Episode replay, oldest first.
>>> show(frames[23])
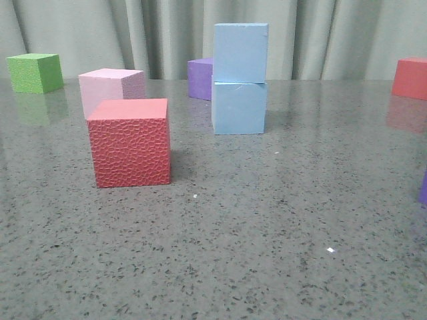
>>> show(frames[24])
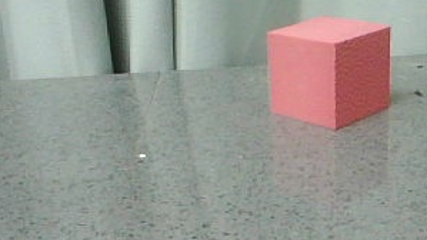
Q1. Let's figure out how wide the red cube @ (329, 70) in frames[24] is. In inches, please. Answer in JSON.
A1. {"answer_in": 3.3}

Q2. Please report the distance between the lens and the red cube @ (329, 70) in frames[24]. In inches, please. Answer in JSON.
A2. {"answer_in": 18.0}

